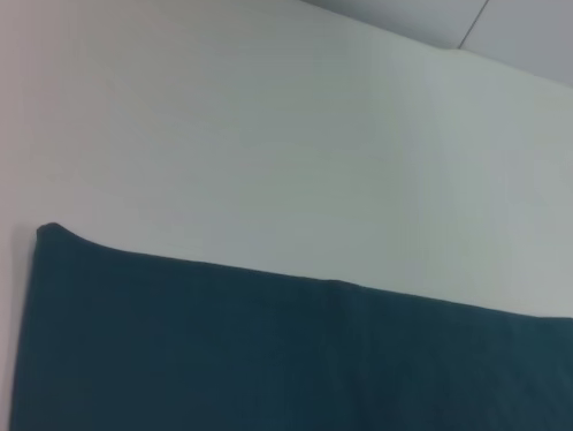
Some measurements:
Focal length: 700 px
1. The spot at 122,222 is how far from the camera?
415 millimetres
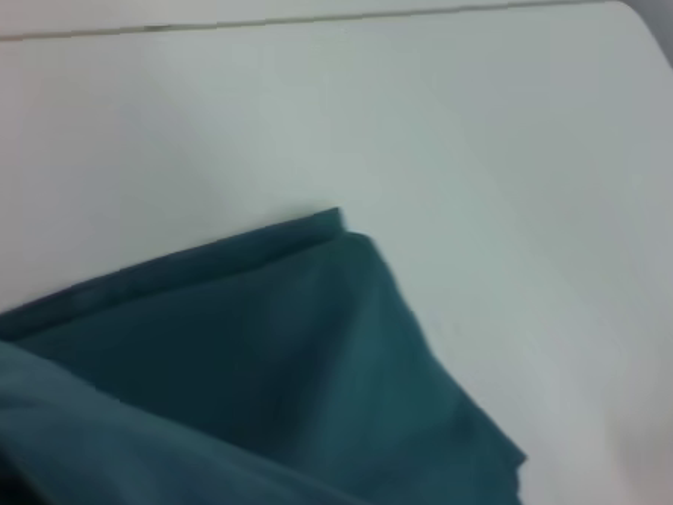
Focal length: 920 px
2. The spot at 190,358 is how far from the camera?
402 millimetres
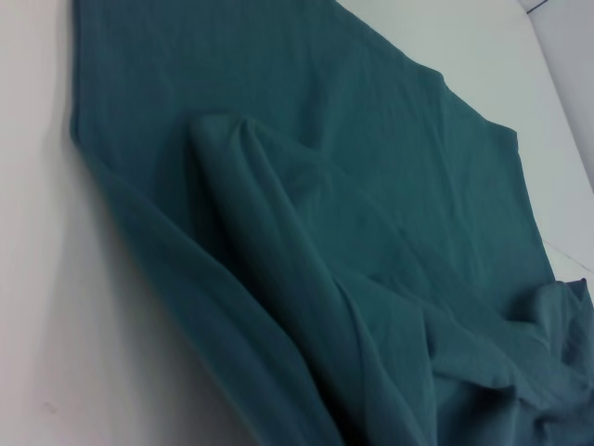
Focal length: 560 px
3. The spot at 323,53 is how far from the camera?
428 millimetres
